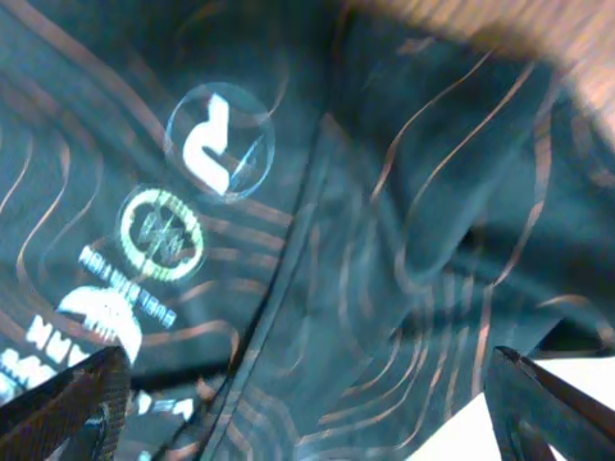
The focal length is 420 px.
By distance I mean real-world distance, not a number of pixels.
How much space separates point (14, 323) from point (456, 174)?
233mm

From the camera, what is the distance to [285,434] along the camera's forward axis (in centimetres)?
20.6

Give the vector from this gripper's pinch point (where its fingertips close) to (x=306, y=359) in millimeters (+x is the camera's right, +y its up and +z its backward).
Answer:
(0, -24, -94)

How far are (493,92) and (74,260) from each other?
0.195 metres

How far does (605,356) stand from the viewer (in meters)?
0.147

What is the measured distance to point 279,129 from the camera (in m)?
0.161

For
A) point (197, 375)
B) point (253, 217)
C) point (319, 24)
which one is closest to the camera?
point (319, 24)

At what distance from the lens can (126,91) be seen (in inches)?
6.55

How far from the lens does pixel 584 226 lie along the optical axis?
146 millimetres

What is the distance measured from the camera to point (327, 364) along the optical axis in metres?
0.187

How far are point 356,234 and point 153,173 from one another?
0.090 meters

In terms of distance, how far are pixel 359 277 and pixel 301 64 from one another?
0.280ft

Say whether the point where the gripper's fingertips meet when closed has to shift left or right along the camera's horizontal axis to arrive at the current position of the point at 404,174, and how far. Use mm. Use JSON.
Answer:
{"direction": "right", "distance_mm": 36}

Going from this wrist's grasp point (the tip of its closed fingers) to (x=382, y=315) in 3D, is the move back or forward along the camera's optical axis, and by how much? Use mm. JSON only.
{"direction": "forward", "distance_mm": 76}

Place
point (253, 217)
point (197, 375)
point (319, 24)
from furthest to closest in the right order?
1. point (197, 375)
2. point (253, 217)
3. point (319, 24)

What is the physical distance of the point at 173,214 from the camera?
0.182m

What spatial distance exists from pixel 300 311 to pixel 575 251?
0.356 ft

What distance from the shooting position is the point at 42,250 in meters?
0.201

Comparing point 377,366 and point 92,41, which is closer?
point 92,41

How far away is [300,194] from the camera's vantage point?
0.168 meters

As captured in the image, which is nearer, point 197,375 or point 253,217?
point 253,217

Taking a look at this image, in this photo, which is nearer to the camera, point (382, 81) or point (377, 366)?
point (382, 81)

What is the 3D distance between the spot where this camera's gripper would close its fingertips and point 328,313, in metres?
0.085

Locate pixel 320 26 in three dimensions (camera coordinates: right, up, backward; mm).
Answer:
(5, 73, -147)

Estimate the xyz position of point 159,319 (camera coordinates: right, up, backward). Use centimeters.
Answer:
(-7.2, -4.3, -20.2)

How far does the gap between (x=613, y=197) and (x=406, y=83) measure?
0.082m

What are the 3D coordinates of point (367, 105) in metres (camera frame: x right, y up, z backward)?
(0.022, 0.045, -0.150)
